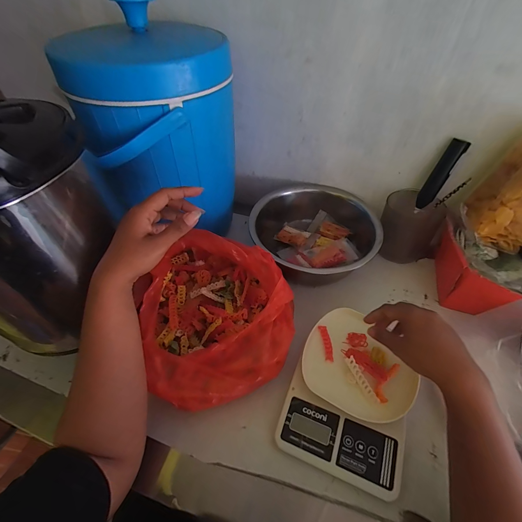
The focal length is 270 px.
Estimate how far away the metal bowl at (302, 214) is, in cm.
55.9
